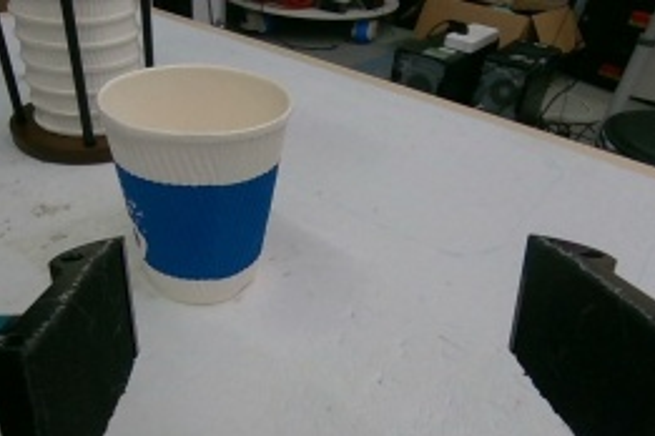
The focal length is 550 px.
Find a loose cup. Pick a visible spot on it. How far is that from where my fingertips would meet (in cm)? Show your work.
Where the fingertips would meet: pixel (323, 331), depth ≈ 11.2 cm
Loose cup: pixel (197, 181), depth ≈ 21.5 cm
Ahead = object depth - fingertip depth = 21.5 - 11.2 = 10.3 cm
Right of the fingertips ≈ -4.2 cm
Down from the fingertips ≈ -5.3 cm
Total distance = √(ahead² + right² + down²) = √(10.3² + (-4.2)² + (-5.3)²) = 12.3 cm
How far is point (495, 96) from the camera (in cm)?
166.1
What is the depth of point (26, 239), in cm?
29.4
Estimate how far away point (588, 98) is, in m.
2.317
